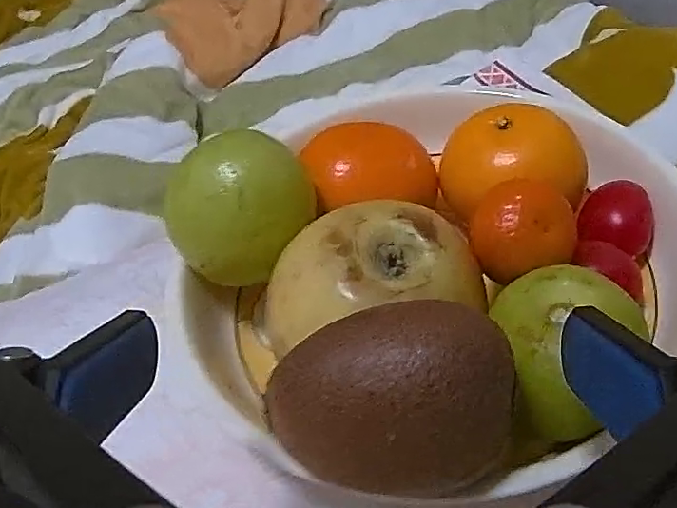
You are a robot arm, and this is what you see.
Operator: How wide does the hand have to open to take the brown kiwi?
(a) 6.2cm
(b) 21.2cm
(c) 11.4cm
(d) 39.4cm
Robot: a
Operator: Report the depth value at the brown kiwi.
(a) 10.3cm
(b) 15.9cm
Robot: b
